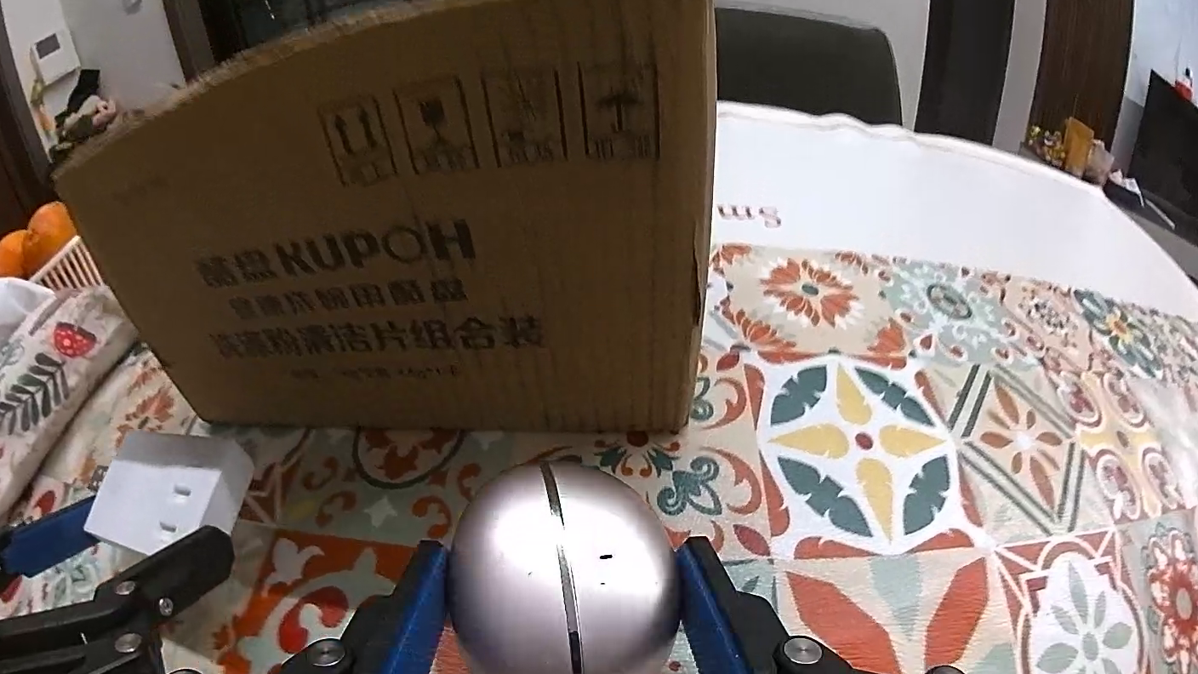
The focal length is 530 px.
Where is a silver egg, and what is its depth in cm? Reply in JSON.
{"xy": [564, 592], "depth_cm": 9.6}
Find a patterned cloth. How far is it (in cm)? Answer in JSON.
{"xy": [985, 473], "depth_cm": 16.0}
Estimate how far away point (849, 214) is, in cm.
29.5
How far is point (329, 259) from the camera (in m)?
0.138
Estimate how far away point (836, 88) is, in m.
0.521
